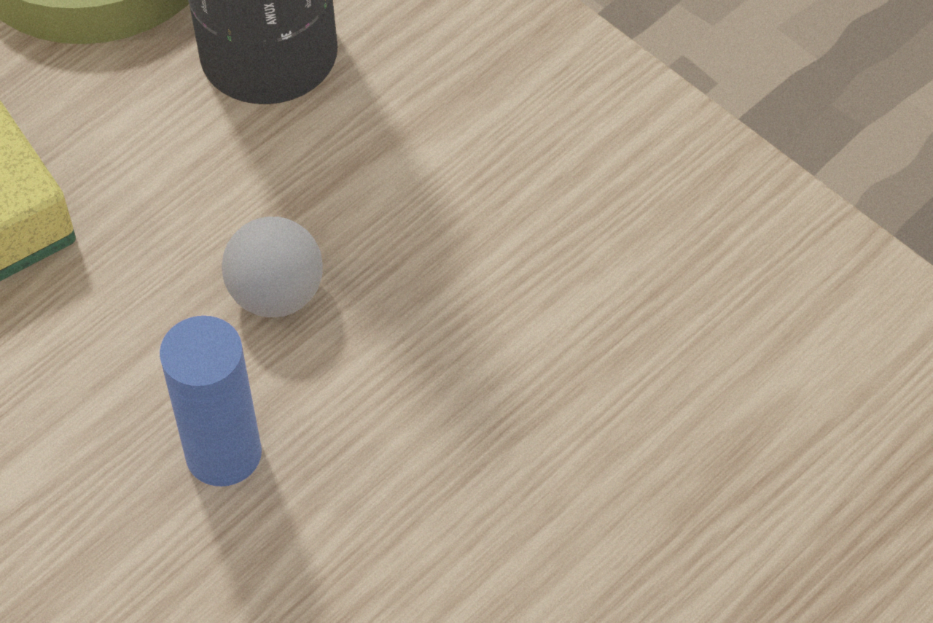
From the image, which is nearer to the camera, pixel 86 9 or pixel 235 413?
pixel 235 413

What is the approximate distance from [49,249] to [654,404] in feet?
0.829

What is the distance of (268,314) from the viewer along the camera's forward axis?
89.2cm

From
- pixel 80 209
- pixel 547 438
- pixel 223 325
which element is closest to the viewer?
pixel 223 325

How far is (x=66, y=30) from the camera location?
980 millimetres

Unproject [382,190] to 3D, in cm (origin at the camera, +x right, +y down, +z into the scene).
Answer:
(-3.5, -5.0, 94.2)

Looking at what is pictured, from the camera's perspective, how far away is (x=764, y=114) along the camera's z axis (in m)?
2.029

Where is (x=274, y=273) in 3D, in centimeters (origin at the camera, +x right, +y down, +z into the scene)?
(-7.4, -1.5, 87.9)

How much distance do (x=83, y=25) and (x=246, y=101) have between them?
0.258 feet

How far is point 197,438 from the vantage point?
839 millimetres

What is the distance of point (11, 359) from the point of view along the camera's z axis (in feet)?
2.957

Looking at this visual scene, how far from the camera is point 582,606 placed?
0.839m

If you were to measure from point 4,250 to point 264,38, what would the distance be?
136 millimetres

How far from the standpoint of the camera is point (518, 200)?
3.079 ft

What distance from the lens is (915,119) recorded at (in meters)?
2.023

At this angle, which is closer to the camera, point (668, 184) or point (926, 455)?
point (926, 455)

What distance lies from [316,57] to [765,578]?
293mm
